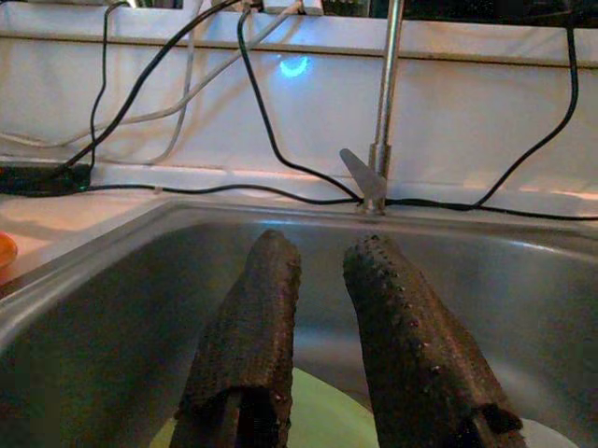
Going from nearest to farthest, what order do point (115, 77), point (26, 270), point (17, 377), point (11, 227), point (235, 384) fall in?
point (235, 384) → point (17, 377) → point (26, 270) → point (11, 227) → point (115, 77)

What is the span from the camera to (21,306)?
22.1cm

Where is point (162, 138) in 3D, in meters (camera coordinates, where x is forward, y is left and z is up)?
(0.534, 0.195, 0.114)

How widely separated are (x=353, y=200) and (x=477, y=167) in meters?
0.18

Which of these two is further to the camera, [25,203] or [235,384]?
[25,203]

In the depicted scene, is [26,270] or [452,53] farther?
[452,53]

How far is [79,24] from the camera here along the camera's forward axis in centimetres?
48.4

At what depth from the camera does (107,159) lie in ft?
1.79

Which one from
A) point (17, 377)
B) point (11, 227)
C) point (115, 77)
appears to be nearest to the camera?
point (17, 377)

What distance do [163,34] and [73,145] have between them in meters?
0.21

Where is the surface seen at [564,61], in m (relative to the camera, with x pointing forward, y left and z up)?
(0.454, -0.326, 0.192)

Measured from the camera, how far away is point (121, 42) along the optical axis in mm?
493

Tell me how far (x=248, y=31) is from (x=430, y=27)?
0.723ft

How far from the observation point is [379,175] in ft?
1.47

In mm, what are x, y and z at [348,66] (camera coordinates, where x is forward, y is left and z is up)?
(488, -66, 198)

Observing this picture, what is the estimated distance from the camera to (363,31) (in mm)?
457

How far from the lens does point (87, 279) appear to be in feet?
0.91

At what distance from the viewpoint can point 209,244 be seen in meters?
0.43

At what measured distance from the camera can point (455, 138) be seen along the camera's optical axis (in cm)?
51.2

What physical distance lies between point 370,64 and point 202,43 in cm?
21.9

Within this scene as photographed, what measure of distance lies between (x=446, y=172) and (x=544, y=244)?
15.8 cm

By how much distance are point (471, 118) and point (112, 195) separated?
0.50m

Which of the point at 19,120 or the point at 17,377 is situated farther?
the point at 19,120
